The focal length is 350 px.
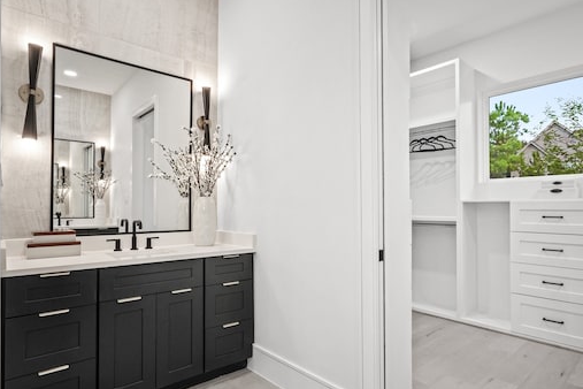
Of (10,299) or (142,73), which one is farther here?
(142,73)

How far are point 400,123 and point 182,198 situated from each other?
5.51 feet

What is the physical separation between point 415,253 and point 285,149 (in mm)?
2428

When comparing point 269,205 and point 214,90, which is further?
point 214,90

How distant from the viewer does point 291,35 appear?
7.31ft

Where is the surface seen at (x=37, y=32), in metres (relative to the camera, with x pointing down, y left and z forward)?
(-0.95, 1.49, 2.21)

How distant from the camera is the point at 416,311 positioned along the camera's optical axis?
12.2ft

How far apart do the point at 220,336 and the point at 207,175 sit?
44.9 inches

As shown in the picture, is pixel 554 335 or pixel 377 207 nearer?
pixel 377 207

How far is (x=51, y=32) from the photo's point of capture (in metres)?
2.26

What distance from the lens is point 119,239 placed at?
2.27 metres

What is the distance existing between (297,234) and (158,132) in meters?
1.32

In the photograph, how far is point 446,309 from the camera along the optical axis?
3.58 meters

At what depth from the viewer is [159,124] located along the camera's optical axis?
8.71ft

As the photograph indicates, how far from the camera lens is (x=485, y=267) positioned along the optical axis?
3.40 meters

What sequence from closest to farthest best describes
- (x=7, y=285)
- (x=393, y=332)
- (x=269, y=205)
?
1. (x=7, y=285)
2. (x=393, y=332)
3. (x=269, y=205)

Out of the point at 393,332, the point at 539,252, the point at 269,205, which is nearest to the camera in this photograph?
the point at 393,332

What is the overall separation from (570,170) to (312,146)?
7.80ft

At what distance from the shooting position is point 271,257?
2.31 m

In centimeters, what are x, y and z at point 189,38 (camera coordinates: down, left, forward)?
(-120, 78, 284)

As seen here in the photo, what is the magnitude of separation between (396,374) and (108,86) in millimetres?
2565

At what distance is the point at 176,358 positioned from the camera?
2047 millimetres

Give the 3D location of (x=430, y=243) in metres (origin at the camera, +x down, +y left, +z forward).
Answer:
(0.54, -1.54, 3.80)
